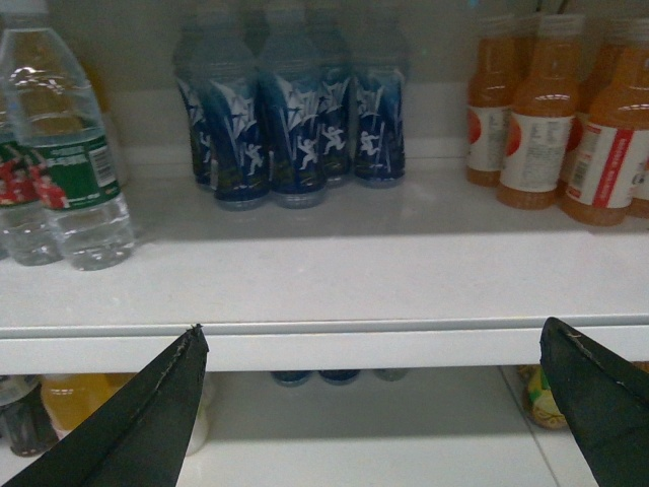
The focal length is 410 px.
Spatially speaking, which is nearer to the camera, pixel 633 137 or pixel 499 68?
pixel 633 137

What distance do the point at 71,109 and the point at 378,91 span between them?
1.020 feet

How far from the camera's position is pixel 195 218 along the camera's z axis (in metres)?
0.476

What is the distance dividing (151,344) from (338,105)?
1.123 ft

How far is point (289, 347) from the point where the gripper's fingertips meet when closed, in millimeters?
216

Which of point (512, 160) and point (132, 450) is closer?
point (132, 450)

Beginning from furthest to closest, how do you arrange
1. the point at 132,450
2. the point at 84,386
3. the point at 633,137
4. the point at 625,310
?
1. the point at 84,386
2. the point at 633,137
3. the point at 625,310
4. the point at 132,450

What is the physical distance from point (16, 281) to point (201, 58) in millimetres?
280

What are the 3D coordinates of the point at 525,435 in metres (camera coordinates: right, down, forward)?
(0.261, 0.246, 0.554)

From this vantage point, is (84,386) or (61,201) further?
(84,386)

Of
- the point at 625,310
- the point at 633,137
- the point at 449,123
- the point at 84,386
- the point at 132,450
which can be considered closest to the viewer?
the point at 132,450

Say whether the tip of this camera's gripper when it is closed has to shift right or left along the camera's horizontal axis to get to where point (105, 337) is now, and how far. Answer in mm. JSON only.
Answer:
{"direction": "left", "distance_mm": 185}

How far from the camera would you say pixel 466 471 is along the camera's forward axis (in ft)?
1.697

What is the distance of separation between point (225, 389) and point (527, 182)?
1.676 ft

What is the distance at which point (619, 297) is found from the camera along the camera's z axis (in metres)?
0.333

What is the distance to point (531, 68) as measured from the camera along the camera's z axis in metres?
0.419

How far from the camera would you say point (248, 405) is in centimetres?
60.6

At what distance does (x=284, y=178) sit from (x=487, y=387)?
1.437 feet

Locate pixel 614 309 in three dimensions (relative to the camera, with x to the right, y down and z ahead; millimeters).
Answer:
(220, 43, 320)

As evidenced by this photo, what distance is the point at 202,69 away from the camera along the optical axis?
16.71 inches

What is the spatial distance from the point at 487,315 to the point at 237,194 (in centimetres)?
30.7

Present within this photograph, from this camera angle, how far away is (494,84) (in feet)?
1.542

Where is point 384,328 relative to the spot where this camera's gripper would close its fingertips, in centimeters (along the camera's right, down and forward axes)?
(3.0, 3.3, 21.3)

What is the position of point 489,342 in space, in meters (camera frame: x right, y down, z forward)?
(0.120, 0.067, 0.315)

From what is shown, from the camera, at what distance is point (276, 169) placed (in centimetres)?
47.6

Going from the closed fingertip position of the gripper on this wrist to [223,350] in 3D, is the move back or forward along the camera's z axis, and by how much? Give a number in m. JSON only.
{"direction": "forward", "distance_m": 0.208}

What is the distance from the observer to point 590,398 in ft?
0.273
